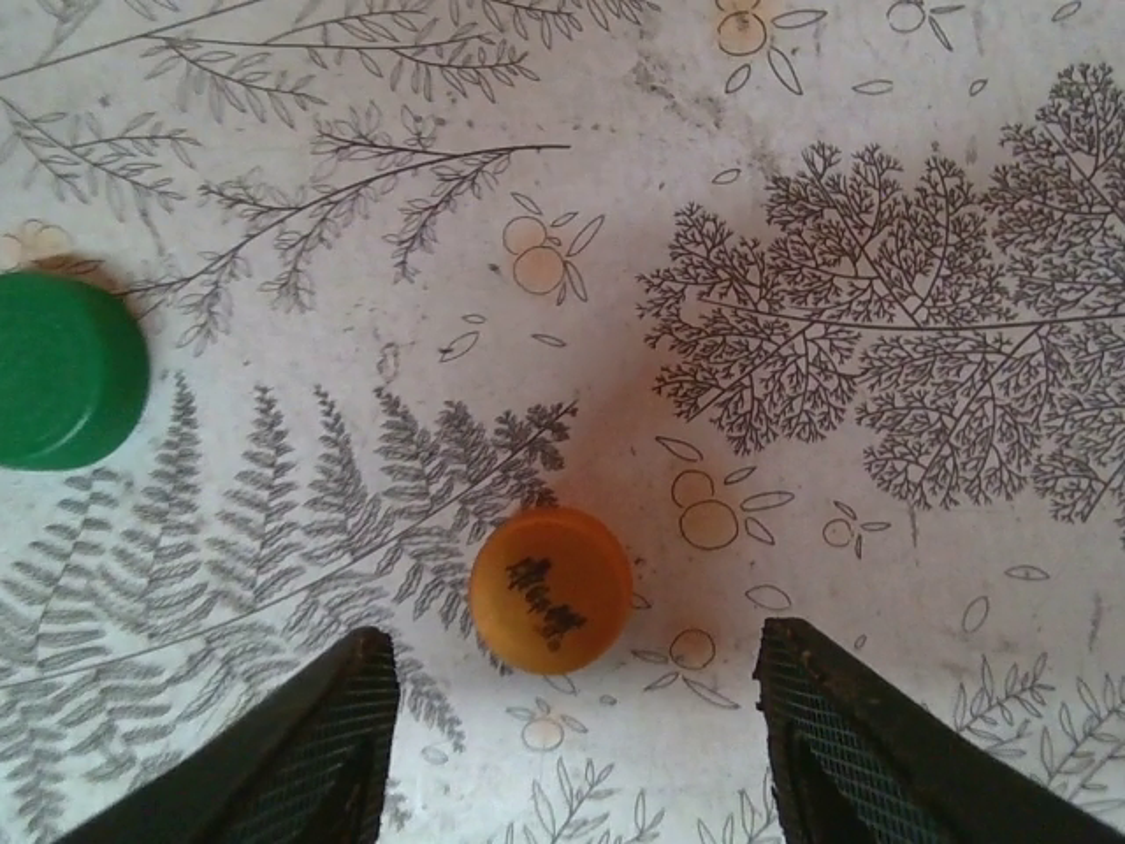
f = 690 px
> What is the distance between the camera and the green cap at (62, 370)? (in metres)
0.133
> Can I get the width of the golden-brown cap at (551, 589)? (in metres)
0.030
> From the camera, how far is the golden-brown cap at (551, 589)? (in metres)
0.122
